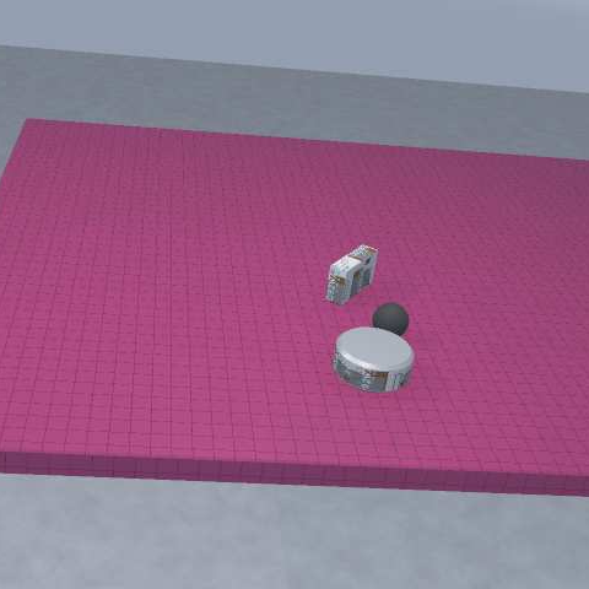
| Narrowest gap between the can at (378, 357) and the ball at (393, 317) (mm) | 23 |
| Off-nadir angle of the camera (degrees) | 61 |
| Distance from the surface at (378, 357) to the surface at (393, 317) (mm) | 93 |
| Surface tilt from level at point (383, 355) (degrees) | 0 |
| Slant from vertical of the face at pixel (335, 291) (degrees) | 1 |
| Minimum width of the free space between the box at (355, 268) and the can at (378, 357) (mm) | 102 |
